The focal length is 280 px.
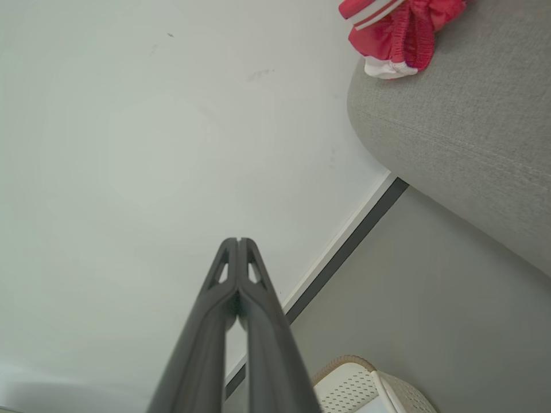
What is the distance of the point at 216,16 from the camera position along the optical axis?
0.480m

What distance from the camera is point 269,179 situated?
633 millimetres

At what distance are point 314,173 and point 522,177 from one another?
0.459 meters

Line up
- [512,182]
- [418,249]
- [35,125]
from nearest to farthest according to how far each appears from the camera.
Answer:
[512,182], [35,125], [418,249]

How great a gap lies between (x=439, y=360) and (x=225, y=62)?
644 millimetres

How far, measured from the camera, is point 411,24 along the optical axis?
26.2 centimetres

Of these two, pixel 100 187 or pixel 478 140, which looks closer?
pixel 478 140

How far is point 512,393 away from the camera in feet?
1.273

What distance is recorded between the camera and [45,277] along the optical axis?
0.620 meters

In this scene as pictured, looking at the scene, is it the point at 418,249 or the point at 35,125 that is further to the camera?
the point at 418,249

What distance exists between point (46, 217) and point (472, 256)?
85.7 centimetres

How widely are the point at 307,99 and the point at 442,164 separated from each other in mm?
356

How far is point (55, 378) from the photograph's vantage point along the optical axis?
0.780 metres

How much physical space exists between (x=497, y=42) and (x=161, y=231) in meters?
0.621

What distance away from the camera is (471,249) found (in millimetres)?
533

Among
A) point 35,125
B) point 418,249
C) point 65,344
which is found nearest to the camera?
point 35,125

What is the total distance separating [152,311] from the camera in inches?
28.84

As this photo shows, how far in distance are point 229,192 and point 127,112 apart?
0.835ft

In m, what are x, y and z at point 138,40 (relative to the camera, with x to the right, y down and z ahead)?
(-0.233, -0.284, 0.468)

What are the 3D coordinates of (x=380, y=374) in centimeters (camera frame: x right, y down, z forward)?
(15.1, 24.3, 40.1)

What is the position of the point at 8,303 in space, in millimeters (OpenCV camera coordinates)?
(-704, 254, 628)

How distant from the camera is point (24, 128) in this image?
479mm

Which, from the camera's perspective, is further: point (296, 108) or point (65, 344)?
point (65, 344)
